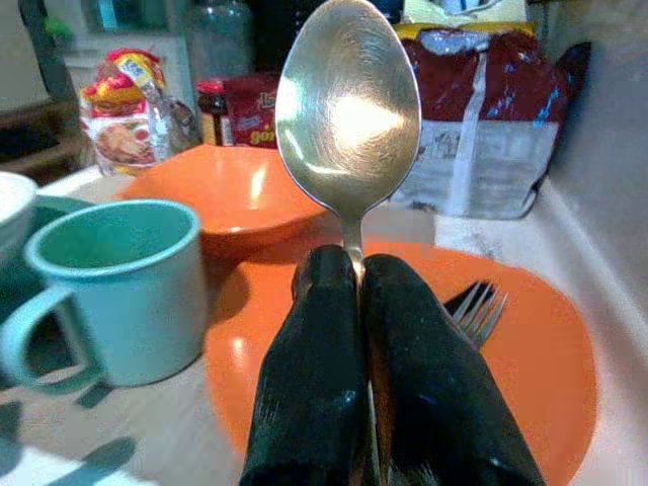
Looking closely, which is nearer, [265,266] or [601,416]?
[601,416]

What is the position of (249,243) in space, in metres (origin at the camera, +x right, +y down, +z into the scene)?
(-0.051, 0.003, 0.279)

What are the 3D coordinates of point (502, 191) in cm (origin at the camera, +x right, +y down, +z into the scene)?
(16.9, -4.5, 38.7)

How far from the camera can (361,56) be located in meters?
0.126

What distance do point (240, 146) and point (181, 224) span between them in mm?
235

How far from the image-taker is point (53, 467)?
0.179 meters

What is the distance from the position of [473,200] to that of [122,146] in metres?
0.397

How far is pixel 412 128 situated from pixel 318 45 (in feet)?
0.128

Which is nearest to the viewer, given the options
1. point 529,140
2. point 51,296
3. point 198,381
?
point 51,296

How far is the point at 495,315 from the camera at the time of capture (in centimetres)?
25.4

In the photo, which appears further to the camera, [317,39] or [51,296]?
[51,296]

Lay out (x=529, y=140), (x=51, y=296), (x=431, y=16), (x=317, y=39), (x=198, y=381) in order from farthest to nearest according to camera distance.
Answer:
(x=431, y=16) > (x=529, y=140) > (x=198, y=381) > (x=51, y=296) > (x=317, y=39)

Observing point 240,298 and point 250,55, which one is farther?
point 250,55

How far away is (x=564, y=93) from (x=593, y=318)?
200 millimetres

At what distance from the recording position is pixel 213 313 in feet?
0.829

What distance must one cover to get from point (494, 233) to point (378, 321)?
335mm

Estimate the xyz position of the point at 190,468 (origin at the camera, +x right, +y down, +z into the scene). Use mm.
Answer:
(-59, 101, 179)

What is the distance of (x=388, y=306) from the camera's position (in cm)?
7.2

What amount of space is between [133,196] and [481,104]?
11.98 inches

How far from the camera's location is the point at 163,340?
0.209 m

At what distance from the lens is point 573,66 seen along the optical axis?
1.143 feet

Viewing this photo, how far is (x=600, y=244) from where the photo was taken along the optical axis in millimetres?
278

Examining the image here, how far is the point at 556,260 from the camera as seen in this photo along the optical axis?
31.8cm
